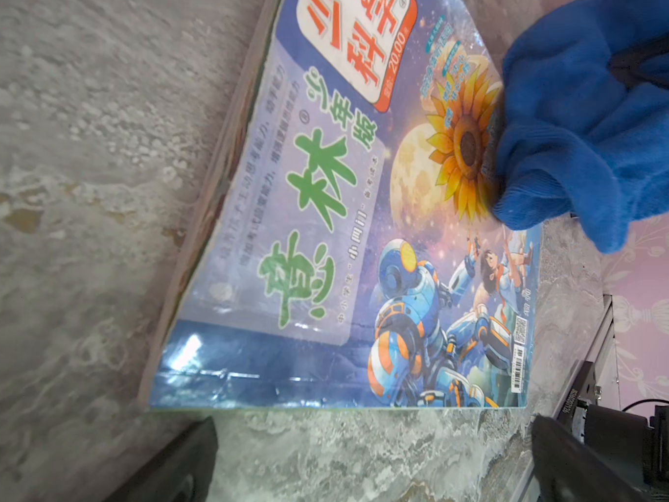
1. Suppose the planner mirrors the frame horizontally. Which side, left or right, holds the cloth at <607, 152>?
left
2. Would rotating the camera to the left push the cloth at <607, 152> further from the centre of view?
yes
